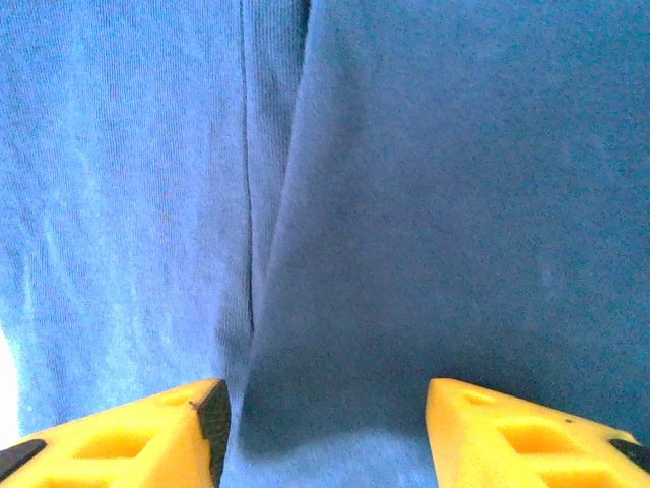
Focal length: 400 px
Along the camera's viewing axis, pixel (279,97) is 9.1cm out.
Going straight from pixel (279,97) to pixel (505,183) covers 5.3cm.
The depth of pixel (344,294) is 9.3cm.
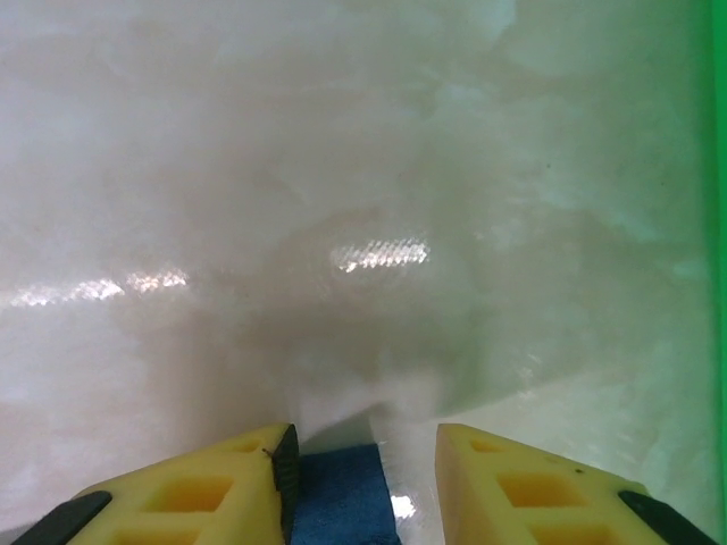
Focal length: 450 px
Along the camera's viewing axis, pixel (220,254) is 8.6cm out.
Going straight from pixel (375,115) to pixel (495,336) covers 5.4cm.
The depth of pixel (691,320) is 11.0cm.
